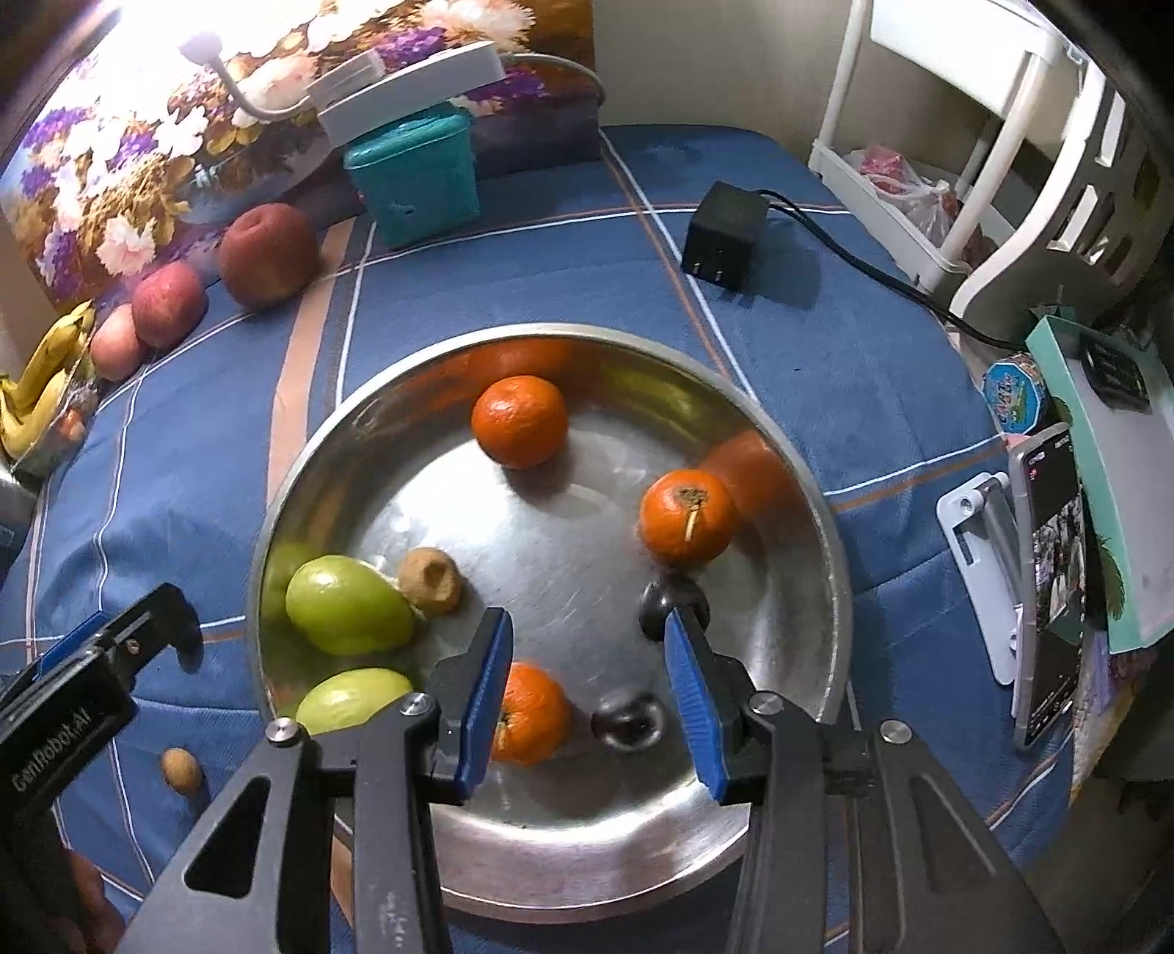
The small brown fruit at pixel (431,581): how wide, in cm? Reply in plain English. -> The width of the small brown fruit at pixel (431,581) is 2.8cm.
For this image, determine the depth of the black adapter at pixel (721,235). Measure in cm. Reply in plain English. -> From the lens, the black adapter at pixel (721,235) is about 20.2cm away.
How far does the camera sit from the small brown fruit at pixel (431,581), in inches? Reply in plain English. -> The small brown fruit at pixel (431,581) is at a depth of 6.3in.
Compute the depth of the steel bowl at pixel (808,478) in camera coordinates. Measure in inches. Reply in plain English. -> Measured from the camera, the steel bowl at pixel (808,478) is 6.2in away.
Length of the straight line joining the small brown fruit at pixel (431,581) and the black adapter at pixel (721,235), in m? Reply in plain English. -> Straight-line distance, the small brown fruit at pixel (431,581) to the black adapter at pixel (721,235): 0.221m.
